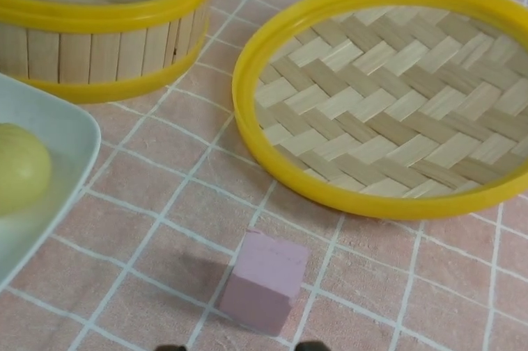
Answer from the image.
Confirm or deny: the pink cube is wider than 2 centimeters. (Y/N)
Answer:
Y
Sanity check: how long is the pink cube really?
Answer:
Maybe 4.8 centimeters.
